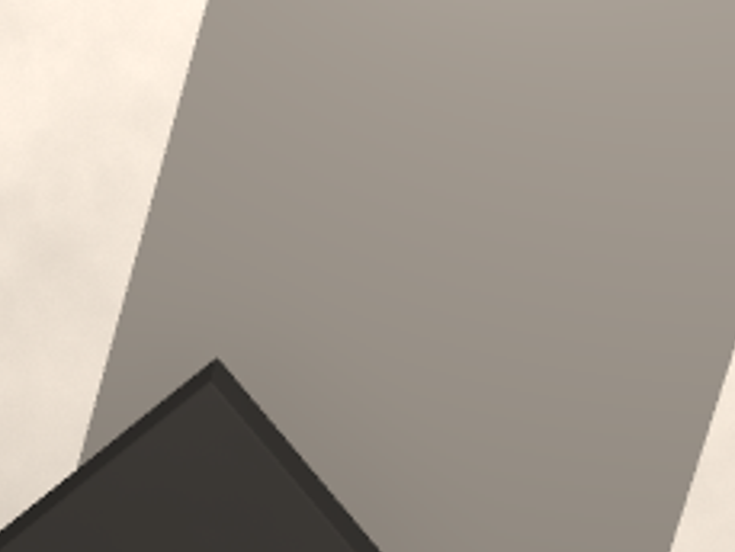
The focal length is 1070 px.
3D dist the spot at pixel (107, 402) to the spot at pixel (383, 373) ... 93 millimeters.
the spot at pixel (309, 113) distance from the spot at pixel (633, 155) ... 110 millimeters.
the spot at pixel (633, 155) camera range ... 357 millimeters.
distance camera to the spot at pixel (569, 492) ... 378 millimeters.
